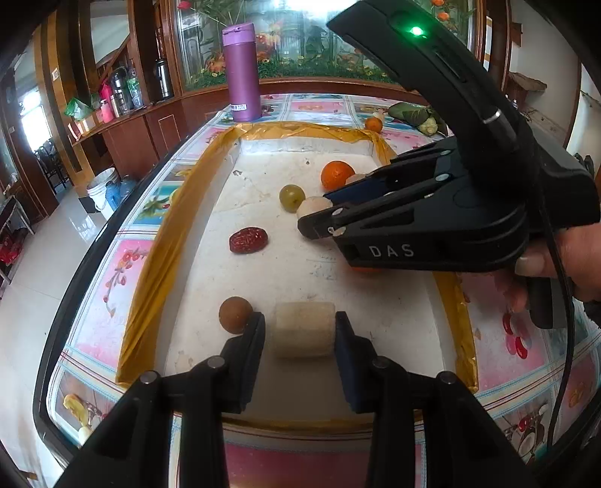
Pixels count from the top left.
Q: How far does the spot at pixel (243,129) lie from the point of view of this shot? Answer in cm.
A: Its depth is about 24.5 cm.
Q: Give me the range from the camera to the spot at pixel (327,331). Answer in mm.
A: The depth is 107 mm.
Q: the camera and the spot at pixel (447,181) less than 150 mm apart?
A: yes
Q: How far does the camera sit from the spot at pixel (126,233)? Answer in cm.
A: 19.8 cm, roughly.
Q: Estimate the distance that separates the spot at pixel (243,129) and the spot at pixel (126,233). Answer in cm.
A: 18.2 cm
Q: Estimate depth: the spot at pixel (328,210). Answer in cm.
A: Around 14.1 cm.
